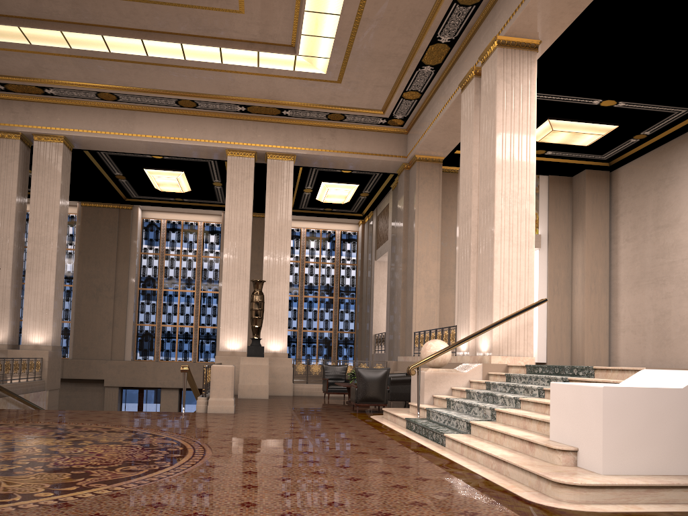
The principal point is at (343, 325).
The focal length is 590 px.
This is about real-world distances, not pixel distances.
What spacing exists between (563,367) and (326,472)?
4.13m

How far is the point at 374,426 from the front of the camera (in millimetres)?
8576

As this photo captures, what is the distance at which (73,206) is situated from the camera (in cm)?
2186

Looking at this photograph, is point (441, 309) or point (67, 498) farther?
point (441, 309)

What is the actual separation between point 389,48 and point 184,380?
25.5 ft

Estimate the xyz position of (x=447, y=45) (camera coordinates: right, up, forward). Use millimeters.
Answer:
(2053, 5549, 11707)

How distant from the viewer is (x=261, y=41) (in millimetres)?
12189

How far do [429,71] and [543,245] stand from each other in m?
6.31

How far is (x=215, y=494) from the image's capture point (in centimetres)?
407

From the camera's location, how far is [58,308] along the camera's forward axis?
1504cm

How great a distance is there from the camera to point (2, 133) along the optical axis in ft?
48.2

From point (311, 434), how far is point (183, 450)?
6.40 ft

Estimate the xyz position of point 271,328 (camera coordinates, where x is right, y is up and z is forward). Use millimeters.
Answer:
(-1878, -76, 15394)

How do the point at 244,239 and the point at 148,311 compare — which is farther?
the point at 148,311

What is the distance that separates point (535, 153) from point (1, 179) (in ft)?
41.4

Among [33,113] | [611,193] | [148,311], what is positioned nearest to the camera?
[33,113]

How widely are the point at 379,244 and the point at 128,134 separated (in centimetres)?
884

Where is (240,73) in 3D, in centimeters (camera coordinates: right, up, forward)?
(-233, 567, 1331)

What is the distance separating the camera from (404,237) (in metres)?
16.0

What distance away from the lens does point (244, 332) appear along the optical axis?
15.3 metres

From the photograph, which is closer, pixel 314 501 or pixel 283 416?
pixel 314 501

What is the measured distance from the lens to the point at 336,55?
12384 millimetres

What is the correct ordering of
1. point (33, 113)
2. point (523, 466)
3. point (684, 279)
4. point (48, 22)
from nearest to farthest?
point (523, 466) < point (48, 22) < point (684, 279) < point (33, 113)
